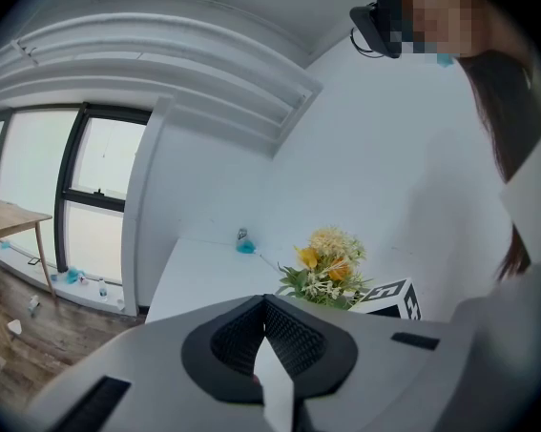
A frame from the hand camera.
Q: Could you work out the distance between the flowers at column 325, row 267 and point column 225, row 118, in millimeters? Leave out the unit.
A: 1140
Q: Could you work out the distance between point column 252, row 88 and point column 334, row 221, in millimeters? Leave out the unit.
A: 1027
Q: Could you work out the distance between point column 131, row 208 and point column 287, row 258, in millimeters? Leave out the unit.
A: 1020
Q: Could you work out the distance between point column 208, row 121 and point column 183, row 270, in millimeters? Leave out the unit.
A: 968
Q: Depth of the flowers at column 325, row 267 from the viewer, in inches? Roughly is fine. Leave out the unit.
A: 7
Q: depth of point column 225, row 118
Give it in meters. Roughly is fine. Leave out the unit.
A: 0.91
